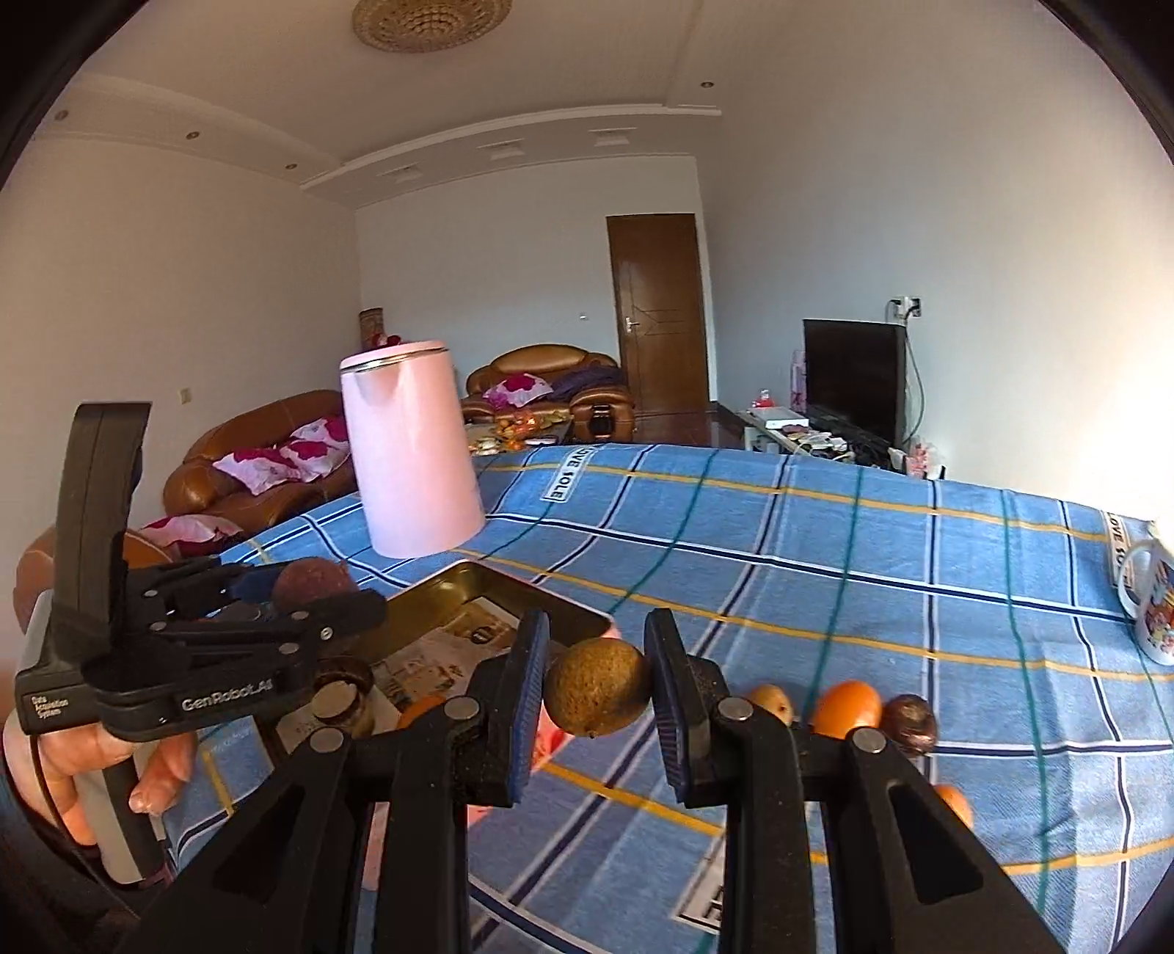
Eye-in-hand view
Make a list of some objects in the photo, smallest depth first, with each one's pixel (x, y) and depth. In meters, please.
1. dark brown fruit: [304, 581]; 0.183 m
2. metal baking tray: [424, 607]; 0.311 m
3. pink kettle: [415, 475]; 0.425 m
4. black television: [856, 379]; 1.513 m
5. brown leather sofa: [259, 523]; 1.596 m
6. pink floral pillow: [260, 470]; 1.854 m
7. pink floral pillow: [312, 460]; 2.251 m
8. pink floral pillow: [332, 431]; 2.635 m
9. pink floral pillow: [520, 390]; 3.500 m
10. brown leather sofa: [549, 362]; 3.827 m
11. brown wooden door: [655, 258]; 3.924 m

